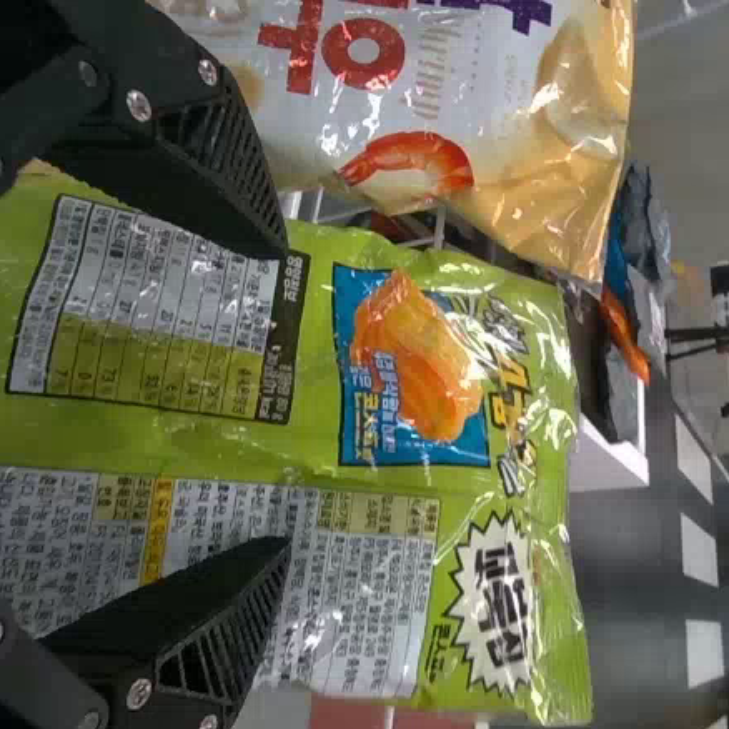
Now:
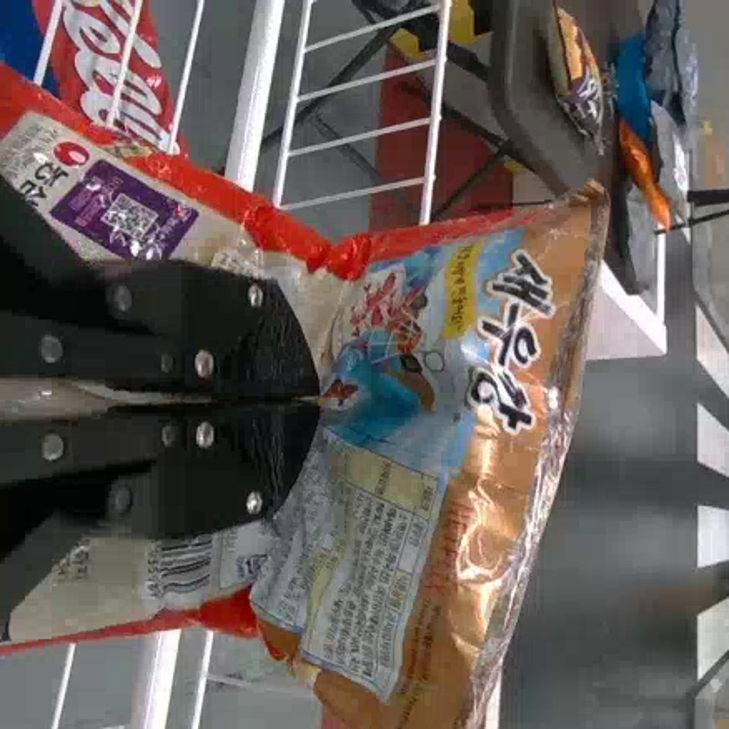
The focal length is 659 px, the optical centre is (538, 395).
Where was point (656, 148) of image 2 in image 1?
[633, 311]
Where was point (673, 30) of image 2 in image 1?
[645, 200]
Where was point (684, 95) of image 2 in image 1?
[658, 255]
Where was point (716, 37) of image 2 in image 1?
[685, 192]
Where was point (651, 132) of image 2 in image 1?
[628, 296]
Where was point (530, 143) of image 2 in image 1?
hidden
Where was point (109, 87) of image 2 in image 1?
hidden
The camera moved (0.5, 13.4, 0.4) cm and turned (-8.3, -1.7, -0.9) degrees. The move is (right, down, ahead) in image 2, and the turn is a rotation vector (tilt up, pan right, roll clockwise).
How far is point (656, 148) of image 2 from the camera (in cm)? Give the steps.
Same point in image 1: (633, 311)
Lens distortion: small
With the camera's turn undone = (633, 311) rotated by (8.3, 1.7, 0.9) degrees = (658, 213)
Shift in y = 213 − 148 = 65 px
Pixels from centre = 213 − 395 = -182 px
Depth = (focal length × move down − pixels from centre × move ahead) / shift = (659 × 13.4 − (-182) × 0.4) / 65 = (8830.6 − (-72.8)) / 65 = 8903.4 / 65 = 137.0 cm
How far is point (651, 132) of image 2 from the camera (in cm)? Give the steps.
Same point in image 1: (628, 296)
Lens distortion: small
With the camera's turn undone = (628, 296) rotated by (8.3, 1.7, 0.9) degrees = (654, 196)
Shift in y = 196 − 132 = 64 px
Pixels from centre = 196 − 395 = -199 px
Depth = (focal length × move down − pixels from centre × move ahead) / shift = (659 × 13.4 − (-199) × 0.4) / 64 = (8830.6 − (-79.6)) / 64 = 8910.2 / 64 = 139.2 cm
